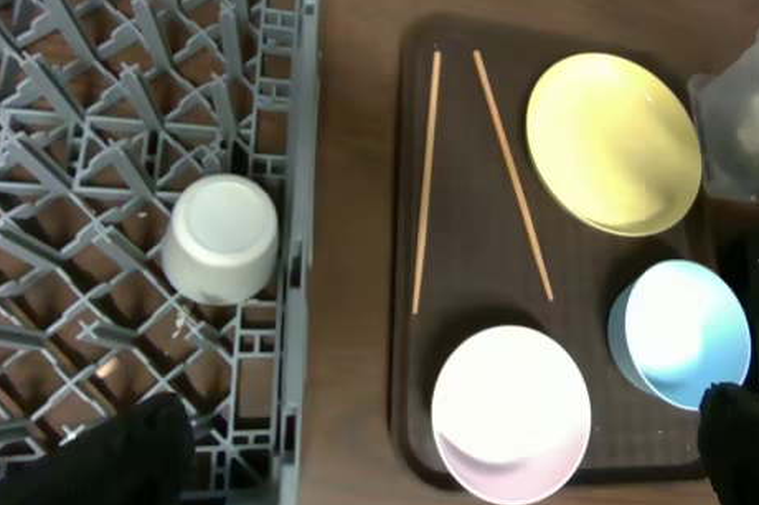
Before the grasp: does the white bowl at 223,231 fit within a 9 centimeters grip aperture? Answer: Yes.
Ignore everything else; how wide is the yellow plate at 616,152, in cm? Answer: 18.7 centimeters.
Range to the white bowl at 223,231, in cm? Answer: 30.4 centimeters.
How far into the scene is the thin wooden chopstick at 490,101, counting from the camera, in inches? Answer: 19.5 inches.
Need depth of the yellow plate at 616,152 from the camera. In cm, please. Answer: 51.6 centimeters.
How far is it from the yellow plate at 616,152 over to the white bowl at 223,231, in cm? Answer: 37.0 centimeters.
